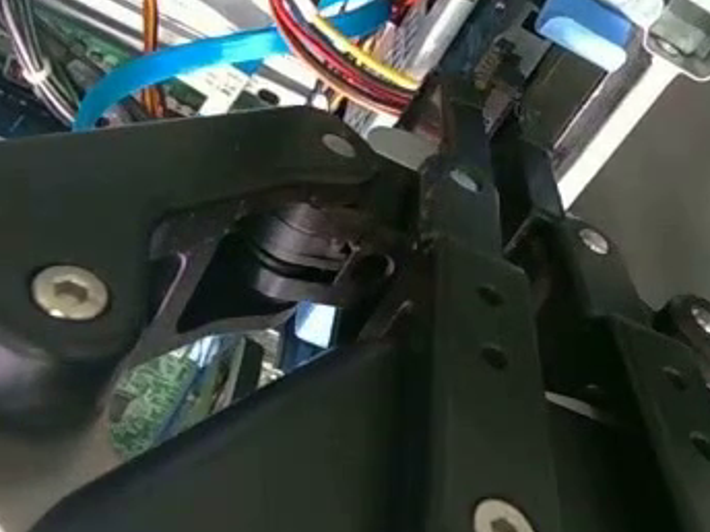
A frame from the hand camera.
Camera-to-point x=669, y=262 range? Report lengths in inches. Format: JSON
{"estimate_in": 9}
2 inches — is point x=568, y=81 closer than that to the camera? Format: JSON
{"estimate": false}
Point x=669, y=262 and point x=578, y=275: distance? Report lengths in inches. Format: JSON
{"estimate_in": 5}
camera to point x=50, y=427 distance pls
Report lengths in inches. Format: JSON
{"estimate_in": 3}
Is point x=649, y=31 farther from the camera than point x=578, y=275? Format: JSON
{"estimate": true}
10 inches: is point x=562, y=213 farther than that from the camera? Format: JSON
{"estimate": false}
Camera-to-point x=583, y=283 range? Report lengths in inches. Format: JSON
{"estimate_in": 4}
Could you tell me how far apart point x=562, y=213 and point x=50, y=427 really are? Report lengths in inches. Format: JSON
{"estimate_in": 3}
